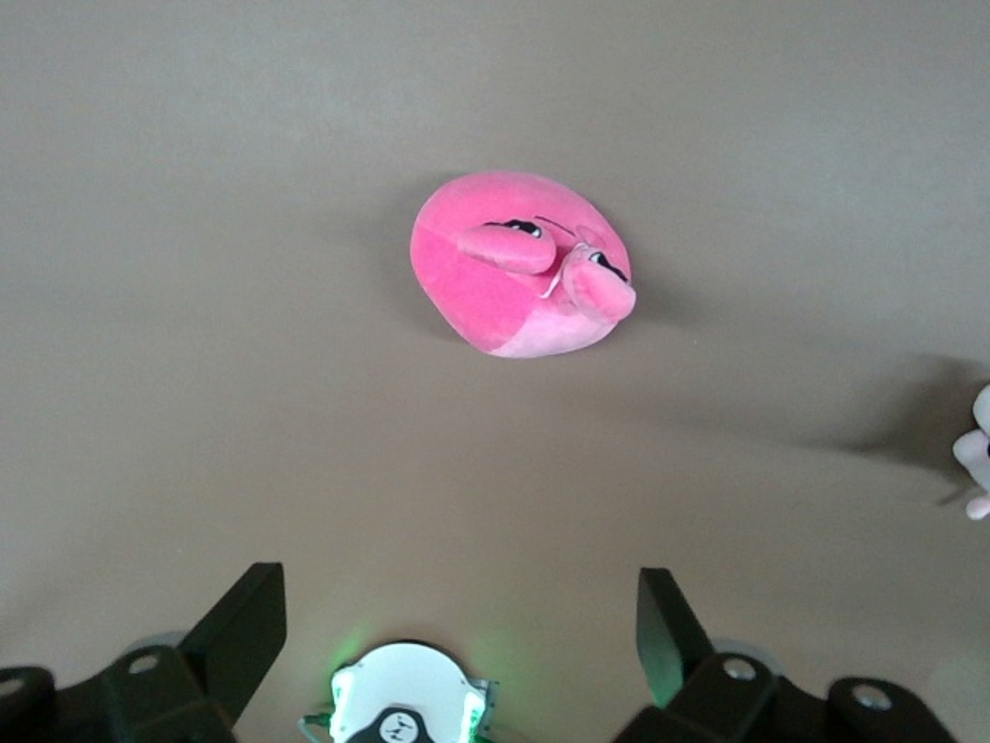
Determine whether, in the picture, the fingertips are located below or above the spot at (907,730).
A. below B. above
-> B. above
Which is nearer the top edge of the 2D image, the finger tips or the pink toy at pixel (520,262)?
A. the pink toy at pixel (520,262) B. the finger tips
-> A. the pink toy at pixel (520,262)
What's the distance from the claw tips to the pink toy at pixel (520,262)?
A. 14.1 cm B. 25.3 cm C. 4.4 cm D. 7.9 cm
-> B. 25.3 cm
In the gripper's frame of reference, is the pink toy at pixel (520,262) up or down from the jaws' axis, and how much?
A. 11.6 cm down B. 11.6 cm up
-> B. 11.6 cm up
